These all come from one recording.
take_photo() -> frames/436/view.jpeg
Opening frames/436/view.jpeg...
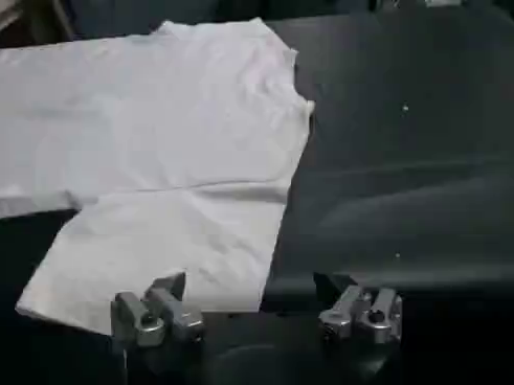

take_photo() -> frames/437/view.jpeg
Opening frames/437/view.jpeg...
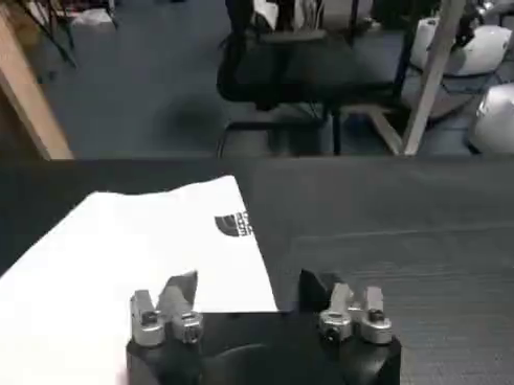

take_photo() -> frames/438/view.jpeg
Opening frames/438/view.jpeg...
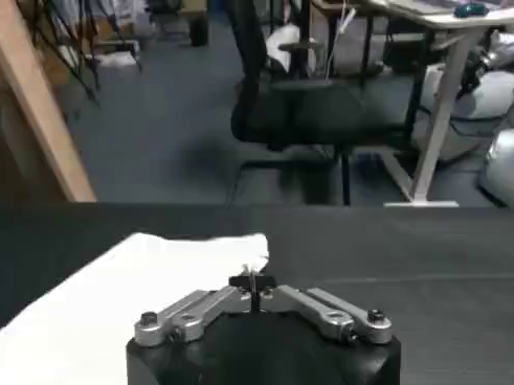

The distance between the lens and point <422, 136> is 224.9 centimetres.
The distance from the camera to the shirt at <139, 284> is 27.2 centimetres.
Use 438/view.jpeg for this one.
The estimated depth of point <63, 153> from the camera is 101.6 centimetres.
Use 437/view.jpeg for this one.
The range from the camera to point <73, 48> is 318.4 centimetres.
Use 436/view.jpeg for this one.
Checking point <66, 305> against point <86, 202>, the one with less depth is point <66, 305>.
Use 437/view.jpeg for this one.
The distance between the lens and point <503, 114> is 164.1 centimetres.
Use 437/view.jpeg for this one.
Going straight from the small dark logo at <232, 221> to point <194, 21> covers 406.6 centimetres.
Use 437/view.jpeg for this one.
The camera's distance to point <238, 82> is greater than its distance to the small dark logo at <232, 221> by 102.9 centimetres.
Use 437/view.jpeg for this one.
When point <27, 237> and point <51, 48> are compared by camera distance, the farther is point <51, 48>.
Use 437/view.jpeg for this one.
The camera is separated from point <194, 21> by 377.8 centimetres.
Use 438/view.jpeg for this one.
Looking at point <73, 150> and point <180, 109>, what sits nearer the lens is point <73, 150>.
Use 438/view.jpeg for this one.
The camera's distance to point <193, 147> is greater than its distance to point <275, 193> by 47.9 centimetres.
